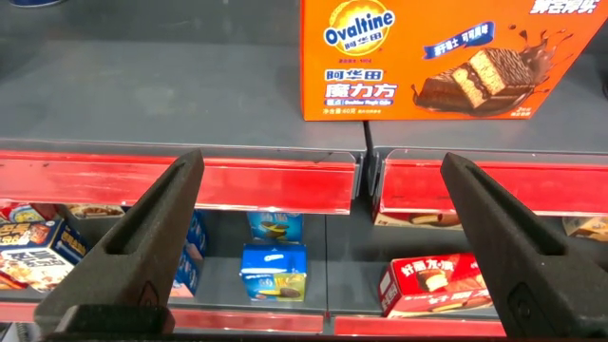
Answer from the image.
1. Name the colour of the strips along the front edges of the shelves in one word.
Red
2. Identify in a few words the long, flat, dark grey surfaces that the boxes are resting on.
Store shelves
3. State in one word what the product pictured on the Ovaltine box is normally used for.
Eating
4. Work out how far the spot at (x=542, y=290) is from the camera's viewpoint. Report lengths in cm. Answer in JSON.
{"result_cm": 7.0}
5. Estimate depth: the orange box at pixel (x=447, y=57). Report lengths in cm. Answer in JSON.
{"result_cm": 19.2}
